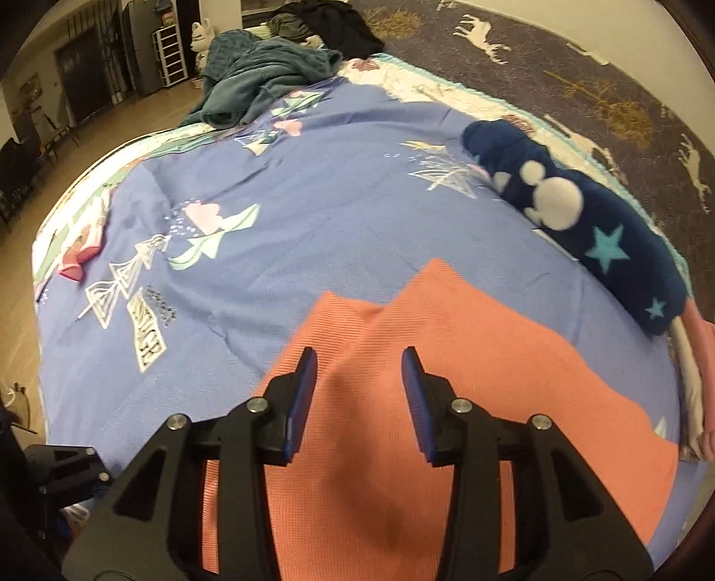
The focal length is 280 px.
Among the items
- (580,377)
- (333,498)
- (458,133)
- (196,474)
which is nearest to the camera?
(196,474)

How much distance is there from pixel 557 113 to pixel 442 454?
93.2 cm

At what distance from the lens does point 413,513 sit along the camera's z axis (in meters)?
0.103

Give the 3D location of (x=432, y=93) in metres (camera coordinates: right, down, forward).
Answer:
(0.198, -0.507, 0.585)

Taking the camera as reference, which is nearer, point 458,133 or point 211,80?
point 458,133

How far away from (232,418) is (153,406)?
144mm

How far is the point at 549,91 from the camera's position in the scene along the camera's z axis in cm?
55.7

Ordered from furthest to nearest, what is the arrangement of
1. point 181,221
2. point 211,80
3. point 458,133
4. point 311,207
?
point 211,80 → point 458,133 → point 181,221 → point 311,207

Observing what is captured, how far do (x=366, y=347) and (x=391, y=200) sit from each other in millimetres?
162

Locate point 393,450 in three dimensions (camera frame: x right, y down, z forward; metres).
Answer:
(0.019, 0.089, 0.128)

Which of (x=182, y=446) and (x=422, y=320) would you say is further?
(x=422, y=320)

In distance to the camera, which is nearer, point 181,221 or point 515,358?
point 515,358

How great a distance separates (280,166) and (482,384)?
1.456 ft

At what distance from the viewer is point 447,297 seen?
189 mm

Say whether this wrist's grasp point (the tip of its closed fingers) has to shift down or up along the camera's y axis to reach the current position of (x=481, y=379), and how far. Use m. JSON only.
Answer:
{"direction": "down", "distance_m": 0.024}

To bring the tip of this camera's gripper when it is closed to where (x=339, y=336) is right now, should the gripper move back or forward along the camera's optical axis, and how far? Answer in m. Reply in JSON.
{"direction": "forward", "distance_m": 0.036}

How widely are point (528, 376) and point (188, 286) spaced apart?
0.288 m

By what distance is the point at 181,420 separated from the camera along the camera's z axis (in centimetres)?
6.4

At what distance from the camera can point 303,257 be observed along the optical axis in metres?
0.220

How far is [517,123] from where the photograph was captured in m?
0.506

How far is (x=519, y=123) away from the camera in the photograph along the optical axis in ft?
1.657

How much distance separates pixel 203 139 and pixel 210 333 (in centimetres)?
57.9

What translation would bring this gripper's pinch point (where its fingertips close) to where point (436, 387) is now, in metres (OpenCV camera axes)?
(0.027, 0.000, -0.040)

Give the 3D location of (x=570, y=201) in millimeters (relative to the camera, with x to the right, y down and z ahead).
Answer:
(230, -89, 222)

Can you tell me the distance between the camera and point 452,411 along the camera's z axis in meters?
0.074

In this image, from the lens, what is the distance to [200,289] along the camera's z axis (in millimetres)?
215

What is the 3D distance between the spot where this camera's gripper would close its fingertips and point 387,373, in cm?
3.5
